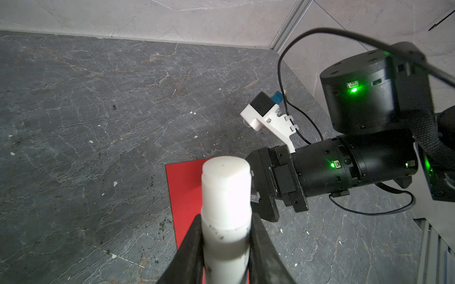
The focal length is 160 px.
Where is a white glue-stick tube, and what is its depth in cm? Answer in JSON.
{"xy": [226, 174], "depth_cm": 6.7}
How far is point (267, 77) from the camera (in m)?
0.517
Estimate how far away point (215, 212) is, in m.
0.067
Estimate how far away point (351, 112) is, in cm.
14.8
